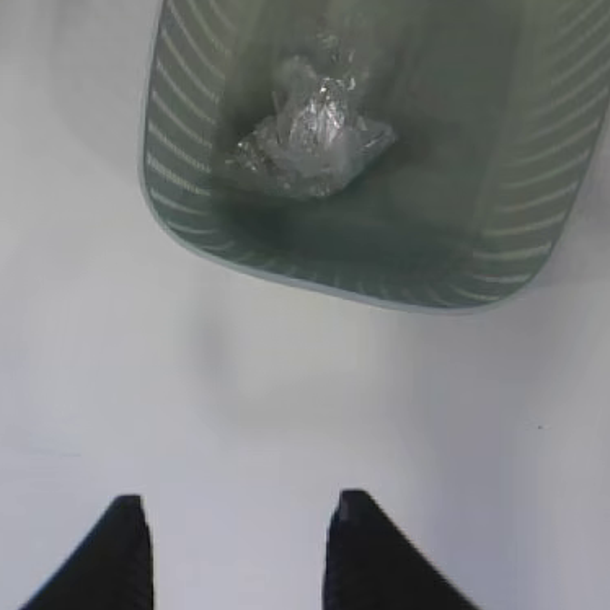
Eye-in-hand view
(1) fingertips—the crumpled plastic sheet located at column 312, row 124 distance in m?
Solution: 0.239
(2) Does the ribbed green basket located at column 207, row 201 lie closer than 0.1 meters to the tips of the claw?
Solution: no
